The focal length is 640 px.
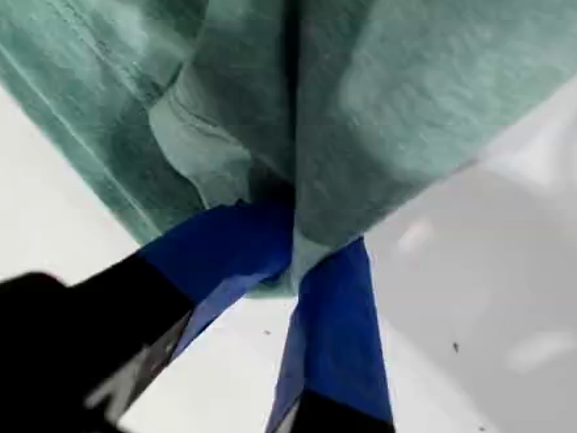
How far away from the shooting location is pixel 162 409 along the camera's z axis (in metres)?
0.24

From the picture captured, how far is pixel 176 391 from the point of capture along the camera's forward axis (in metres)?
0.23

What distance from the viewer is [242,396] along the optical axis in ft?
0.70

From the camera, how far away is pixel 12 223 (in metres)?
0.21
